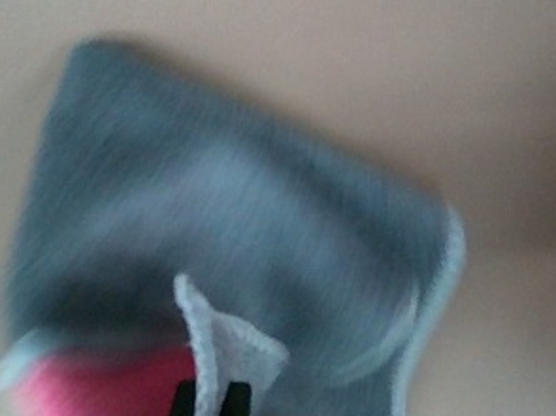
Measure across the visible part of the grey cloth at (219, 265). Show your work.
Real size: about 13.9 cm
Opposite edges: (25, 203), (429, 333)
Size in pixels = sqrt((429 - 25)^2 + (333 - 203)^2) = 424 px
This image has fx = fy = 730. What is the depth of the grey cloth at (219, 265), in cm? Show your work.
Distance = focal length * real size / size in pixels = 730 * 13.9 / 424 = 23.9 cm
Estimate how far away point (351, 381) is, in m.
0.231
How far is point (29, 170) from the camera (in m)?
0.230
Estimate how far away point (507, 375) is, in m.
0.266
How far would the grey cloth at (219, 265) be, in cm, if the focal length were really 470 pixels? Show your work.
Distance = focal length * real size / size in pixels = 470 * 13.9 / 424 = 15.4 cm
